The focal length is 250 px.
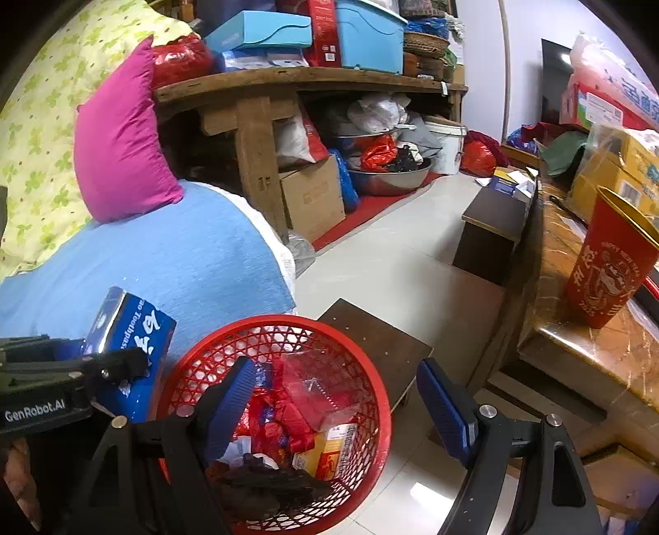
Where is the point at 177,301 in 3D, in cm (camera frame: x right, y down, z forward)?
(-18.4, 1.3, 25.8)

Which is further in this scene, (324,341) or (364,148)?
(364,148)

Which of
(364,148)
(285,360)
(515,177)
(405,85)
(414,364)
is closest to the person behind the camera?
(285,360)

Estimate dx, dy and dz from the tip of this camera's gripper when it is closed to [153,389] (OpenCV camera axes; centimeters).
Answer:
(-12.7, 3.3, 0.4)

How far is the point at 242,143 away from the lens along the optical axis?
52.8 centimetres

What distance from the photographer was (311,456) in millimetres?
229

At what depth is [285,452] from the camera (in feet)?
0.813

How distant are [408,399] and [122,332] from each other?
574 millimetres

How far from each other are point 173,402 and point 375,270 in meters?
0.743

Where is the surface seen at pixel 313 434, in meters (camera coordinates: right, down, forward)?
(-0.020, 0.143, 0.222)

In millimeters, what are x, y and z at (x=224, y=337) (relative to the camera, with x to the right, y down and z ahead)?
(-130, 57, 279)

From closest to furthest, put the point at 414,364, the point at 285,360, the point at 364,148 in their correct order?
the point at 285,360, the point at 414,364, the point at 364,148

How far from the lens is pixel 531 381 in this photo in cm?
19.2

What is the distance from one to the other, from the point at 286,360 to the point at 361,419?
0.113 m

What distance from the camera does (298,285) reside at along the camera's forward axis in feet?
2.766

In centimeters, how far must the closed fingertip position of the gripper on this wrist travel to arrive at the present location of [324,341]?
14.7

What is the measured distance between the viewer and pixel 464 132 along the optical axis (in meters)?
1.268

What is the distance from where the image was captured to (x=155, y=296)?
0.251 meters

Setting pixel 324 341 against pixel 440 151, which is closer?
pixel 324 341

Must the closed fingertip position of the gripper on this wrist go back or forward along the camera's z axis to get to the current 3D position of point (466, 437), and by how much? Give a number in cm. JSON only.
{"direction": "back", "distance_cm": 6.6}

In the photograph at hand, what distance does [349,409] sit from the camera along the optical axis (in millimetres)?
243

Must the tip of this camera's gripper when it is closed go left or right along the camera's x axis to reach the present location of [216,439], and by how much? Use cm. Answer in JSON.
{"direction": "left", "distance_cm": 4.1}

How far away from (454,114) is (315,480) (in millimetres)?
2193

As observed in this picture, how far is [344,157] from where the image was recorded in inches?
44.19

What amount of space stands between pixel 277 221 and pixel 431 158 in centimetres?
106.1

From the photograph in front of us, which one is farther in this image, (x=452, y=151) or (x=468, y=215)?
(x=452, y=151)
